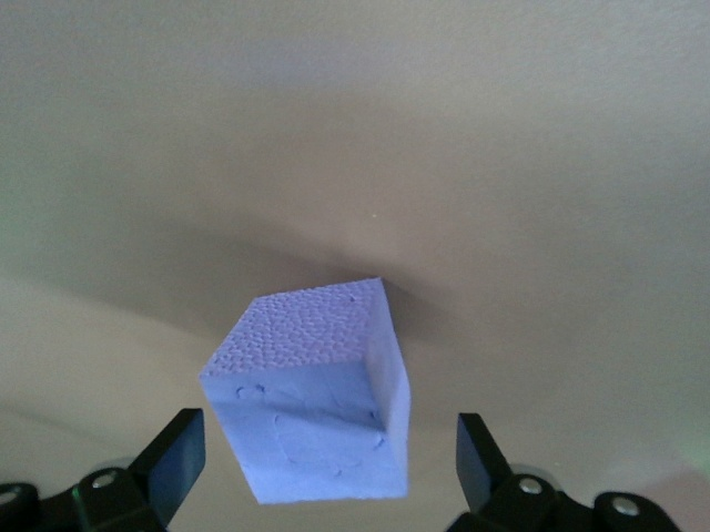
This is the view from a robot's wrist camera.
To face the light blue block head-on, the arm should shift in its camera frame up.
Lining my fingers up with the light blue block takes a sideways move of 0.6 cm left.
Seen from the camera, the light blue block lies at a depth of 13.7 cm.
